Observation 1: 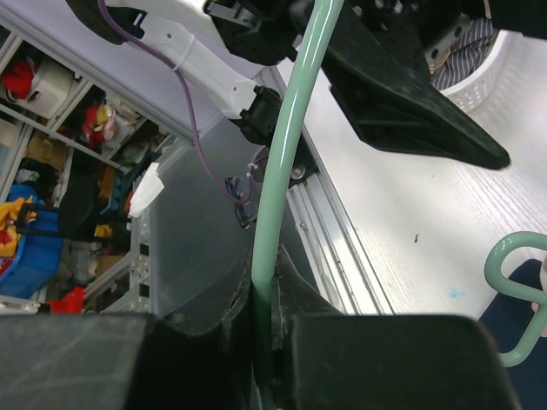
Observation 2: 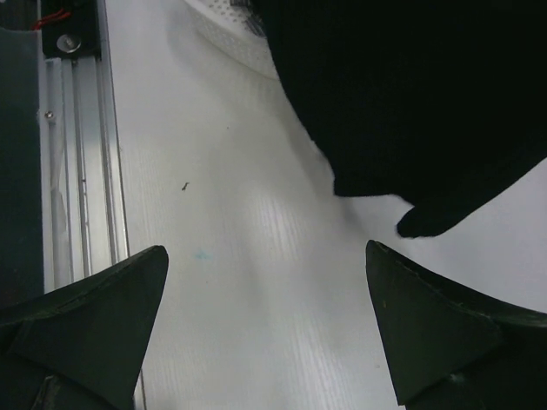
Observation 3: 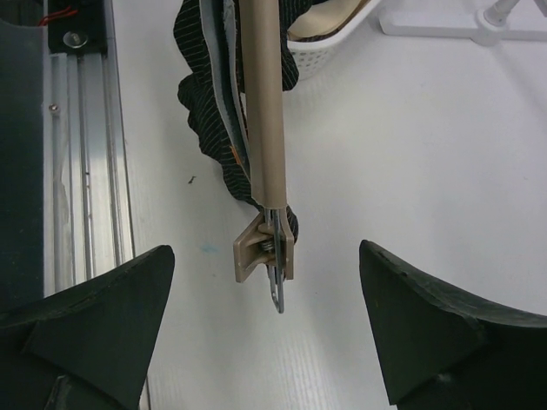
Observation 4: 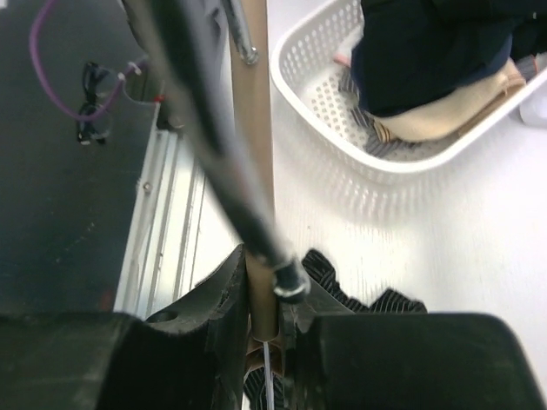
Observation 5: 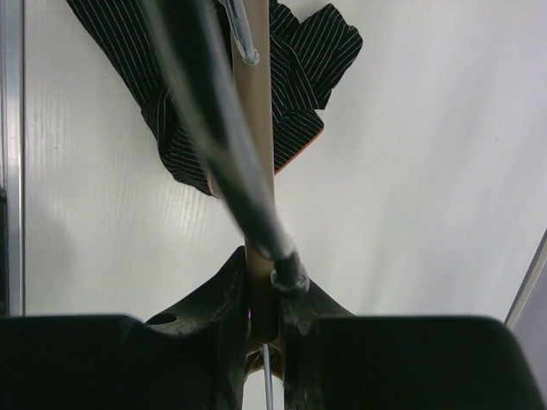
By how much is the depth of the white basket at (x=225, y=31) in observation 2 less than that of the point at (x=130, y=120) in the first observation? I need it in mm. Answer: 1802 millimeters
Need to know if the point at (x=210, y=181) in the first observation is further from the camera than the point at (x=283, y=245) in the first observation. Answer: yes
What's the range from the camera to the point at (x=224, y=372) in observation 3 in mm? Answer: 333 millimeters
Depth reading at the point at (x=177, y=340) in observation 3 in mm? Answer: 340 millimeters
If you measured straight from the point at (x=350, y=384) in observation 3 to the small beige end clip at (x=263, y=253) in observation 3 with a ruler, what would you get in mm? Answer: 253 millimeters
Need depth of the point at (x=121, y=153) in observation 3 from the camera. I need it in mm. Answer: 408 millimeters
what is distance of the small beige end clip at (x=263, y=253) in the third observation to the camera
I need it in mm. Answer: 159 millimeters
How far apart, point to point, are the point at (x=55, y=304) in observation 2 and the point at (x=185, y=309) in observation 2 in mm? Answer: 297 millimeters
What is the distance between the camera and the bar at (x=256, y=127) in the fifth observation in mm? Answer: 97 millimeters
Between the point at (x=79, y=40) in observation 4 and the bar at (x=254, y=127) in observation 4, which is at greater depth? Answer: the point at (x=79, y=40) in observation 4
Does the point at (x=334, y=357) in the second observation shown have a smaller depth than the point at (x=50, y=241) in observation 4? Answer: yes
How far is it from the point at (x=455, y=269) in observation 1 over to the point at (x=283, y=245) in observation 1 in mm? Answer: 276 millimeters
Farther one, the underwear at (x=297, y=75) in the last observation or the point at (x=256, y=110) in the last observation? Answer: the underwear at (x=297, y=75) in the last observation
